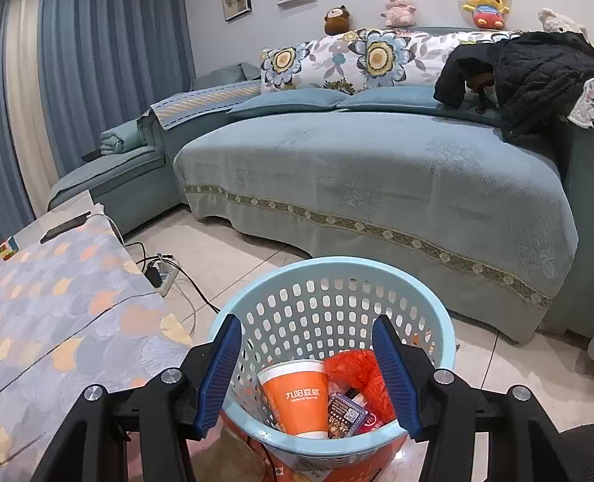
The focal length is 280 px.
<question>Tell me the distance from the viewpoint to the point near (348, 414). [centimeters] Use a full sentence.</question>
<answer>The range from the camera to the point near (348, 414) is 31.0 centimetres.</answer>
<question>From this vantage point, how far off is the orange paper cup near (298, 402) in centimeters? Use a full sentence.</question>
<answer>From the lens, the orange paper cup near (298, 402) is about 30.9 centimetres away.</answer>
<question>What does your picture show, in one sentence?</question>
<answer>It shows my two gripper fingers in front of an open bin with rubbish in it, in a living room with a large sofa.</answer>
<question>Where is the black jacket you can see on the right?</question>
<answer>The black jacket is draped over the end of the sofa.</answer>
<question>What's the z-distance of the crumpled red wrapper near (354, 366) from the camera in centimeters? Use a full sentence.</question>
<answer>The photo places the crumpled red wrapper near (354, 366) at a depth of 34.1 centimetres.</answer>
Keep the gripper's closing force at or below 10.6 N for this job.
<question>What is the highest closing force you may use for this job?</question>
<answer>The highest closing force I may use is 10.6 N.</answer>
<question>Work out how far pixel (385, 246) is from the camera's viewpoint. [centimeters] Use a full sentence.</question>
<answer>The depth at pixel (385, 246) is 69.3 centimetres.</answer>
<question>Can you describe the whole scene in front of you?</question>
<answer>I see a living room with a blue-grey covered sofa, floral cushions and a few plush toys along its back. A perforated bin holding some discarded items is between my gripper fingers, and a table with a patterned cloth is on the left. Blue-grey curtains hang in the background above a pale tiled floor.</answer>
